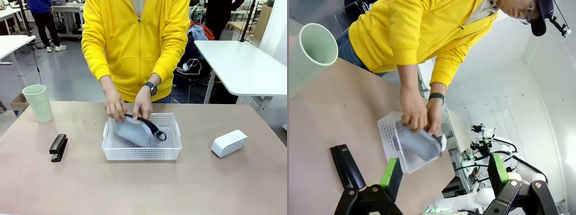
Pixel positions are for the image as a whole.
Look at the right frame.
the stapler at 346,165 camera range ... 31.3 cm
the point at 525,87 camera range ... 322.0 cm
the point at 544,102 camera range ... 296.4 cm
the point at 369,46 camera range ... 60.3 cm
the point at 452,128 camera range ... 210.7 cm
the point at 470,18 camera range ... 56.9 cm
